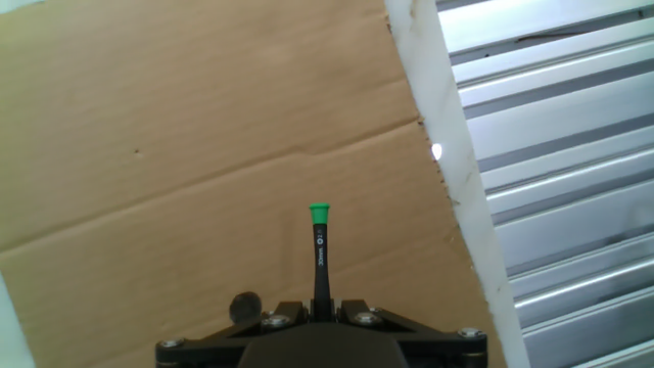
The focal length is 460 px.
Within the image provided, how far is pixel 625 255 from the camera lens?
347 millimetres

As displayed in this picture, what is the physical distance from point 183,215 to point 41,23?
0.492 feet

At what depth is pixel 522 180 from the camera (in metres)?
0.339

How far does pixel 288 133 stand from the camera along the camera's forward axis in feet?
1.018

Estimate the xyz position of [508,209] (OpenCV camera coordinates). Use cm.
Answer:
(13.0, 2.1, 33.7)

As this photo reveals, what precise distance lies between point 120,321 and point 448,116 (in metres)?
0.260

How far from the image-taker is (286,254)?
12.17 inches

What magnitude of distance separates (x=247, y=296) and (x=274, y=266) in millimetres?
26

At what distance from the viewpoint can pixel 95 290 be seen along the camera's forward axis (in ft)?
0.969

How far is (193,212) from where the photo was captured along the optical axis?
30.3 cm

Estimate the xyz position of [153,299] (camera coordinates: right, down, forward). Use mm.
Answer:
(-114, 77, 299)

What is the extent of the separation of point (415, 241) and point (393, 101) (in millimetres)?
98

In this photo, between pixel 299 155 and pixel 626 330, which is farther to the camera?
pixel 626 330

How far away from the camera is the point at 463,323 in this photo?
323mm

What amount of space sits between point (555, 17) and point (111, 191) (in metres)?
0.335

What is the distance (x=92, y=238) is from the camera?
11.64 inches

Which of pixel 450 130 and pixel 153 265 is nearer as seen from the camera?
pixel 153 265

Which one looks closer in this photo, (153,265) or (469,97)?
(153,265)

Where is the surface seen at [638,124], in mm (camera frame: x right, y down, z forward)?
(233, -42, 350)

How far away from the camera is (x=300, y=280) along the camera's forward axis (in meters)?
0.310

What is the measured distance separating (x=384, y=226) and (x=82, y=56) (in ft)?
0.739
